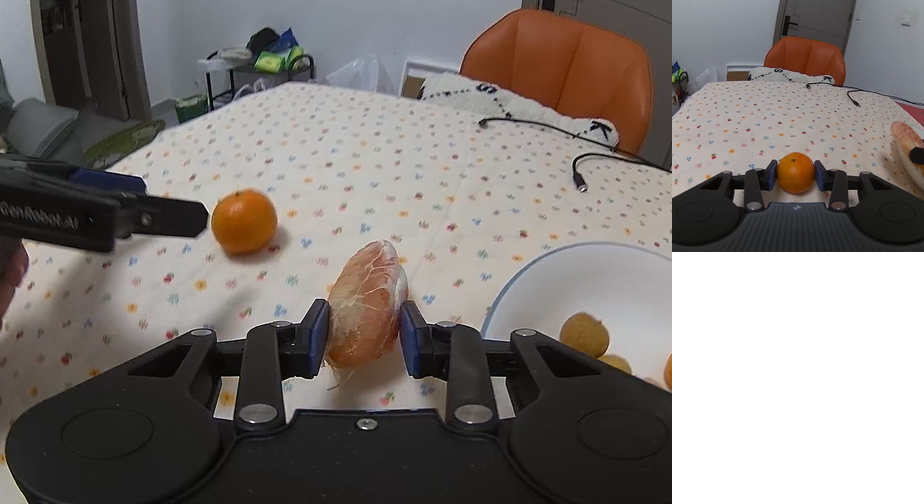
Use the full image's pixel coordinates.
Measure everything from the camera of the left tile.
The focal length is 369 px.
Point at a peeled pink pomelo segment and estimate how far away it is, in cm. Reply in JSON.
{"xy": [368, 302], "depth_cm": 13.5}
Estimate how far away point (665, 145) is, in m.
1.273
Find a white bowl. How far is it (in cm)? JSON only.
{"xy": [577, 247], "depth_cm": 18.5}
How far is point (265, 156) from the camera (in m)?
0.338
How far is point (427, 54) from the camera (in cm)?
159.5
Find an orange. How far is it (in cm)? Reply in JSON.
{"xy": [244, 220], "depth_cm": 21.5}
